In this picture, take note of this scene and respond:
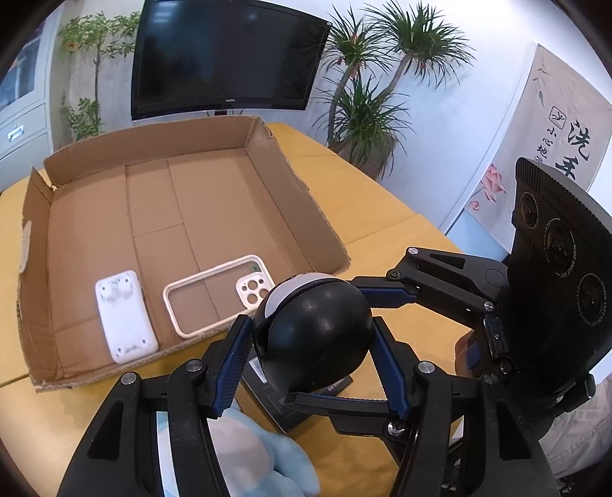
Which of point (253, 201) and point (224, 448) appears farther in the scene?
point (253, 201)

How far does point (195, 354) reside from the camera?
26.5 centimetres

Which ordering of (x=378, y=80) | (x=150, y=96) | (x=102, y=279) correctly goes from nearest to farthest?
(x=102, y=279)
(x=150, y=96)
(x=378, y=80)

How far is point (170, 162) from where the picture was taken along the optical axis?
1.270 ft

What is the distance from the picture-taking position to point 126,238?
0.289m

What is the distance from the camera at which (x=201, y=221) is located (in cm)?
36.3

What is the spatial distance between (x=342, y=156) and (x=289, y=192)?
145.1cm

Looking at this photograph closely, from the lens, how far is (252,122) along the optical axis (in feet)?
1.441

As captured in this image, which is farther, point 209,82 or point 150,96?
point 209,82

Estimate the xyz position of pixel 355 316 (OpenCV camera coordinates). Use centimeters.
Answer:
(2.2, 2.6, 10.0)

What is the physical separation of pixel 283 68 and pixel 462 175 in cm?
159.1

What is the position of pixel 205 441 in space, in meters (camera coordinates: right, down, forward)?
(-0.026, 0.049, 0.044)

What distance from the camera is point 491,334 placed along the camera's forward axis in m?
0.091

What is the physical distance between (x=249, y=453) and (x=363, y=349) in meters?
0.166

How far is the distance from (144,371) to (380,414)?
0.291 m

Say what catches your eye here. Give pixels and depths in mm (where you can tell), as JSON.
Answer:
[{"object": "wall-mounted black TV", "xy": [226, 61], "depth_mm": 928}, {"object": "clear cream-rimmed phone case", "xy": [217, 294]}, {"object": "cardboard box", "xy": [244, 183], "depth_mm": 440}, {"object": "white phone case", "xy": [126, 317], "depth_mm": 223}, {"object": "yellow wooden table", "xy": [382, 218], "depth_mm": 641}, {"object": "light blue plush toy", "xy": [260, 459]}]

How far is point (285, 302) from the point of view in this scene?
0.339ft

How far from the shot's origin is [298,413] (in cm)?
21.1
